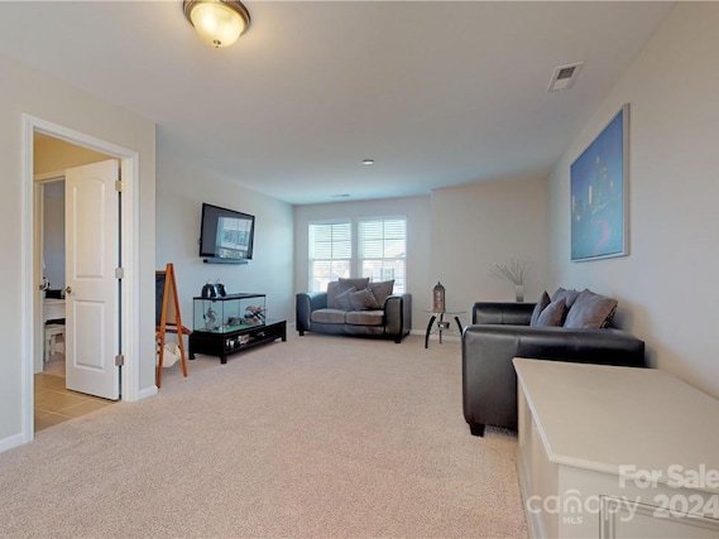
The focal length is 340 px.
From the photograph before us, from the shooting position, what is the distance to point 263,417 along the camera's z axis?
2.43 m

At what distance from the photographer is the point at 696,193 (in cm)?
154

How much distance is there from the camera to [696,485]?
796mm

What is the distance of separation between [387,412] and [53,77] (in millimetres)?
3266

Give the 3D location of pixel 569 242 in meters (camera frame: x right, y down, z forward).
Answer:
(2.14, -0.27, 3.59)

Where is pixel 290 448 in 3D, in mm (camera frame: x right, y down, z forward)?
(-418, 1067, 2003)

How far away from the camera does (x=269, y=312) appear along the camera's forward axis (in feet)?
19.3

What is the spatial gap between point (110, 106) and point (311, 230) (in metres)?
4.20

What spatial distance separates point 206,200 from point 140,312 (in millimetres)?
2120

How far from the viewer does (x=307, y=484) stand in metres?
1.67

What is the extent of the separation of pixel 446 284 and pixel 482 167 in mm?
1934

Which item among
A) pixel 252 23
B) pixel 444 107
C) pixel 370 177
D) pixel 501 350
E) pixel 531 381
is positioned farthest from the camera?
pixel 370 177

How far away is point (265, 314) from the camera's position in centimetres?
550

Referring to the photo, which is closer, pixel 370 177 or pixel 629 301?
pixel 629 301

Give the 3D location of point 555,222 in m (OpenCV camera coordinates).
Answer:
(2.42, -0.58, 4.33)

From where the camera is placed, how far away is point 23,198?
6.66 feet

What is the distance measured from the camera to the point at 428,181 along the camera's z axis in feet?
16.2

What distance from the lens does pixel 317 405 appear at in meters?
2.66

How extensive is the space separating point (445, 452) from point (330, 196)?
14.9 ft

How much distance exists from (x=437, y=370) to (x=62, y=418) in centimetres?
326

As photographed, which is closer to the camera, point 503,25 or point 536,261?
point 503,25

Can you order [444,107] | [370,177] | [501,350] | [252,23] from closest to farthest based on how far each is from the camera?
1. [252,23]
2. [501,350]
3. [444,107]
4. [370,177]

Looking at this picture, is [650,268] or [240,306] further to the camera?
[240,306]
